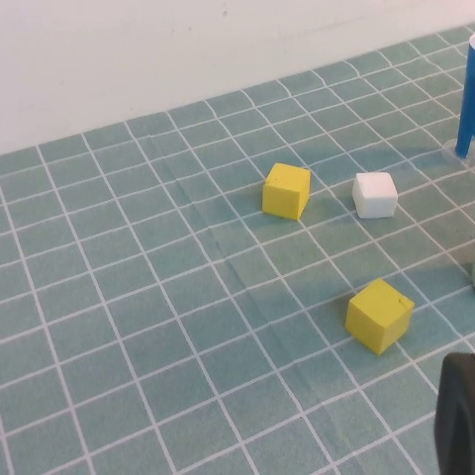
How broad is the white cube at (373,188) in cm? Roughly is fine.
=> 4 cm.
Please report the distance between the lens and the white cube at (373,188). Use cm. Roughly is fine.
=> 55 cm.
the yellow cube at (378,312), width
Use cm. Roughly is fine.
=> 5 cm.
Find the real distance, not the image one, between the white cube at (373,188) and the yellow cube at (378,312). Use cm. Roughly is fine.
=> 15 cm.
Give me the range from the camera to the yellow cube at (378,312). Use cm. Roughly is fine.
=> 45 cm.
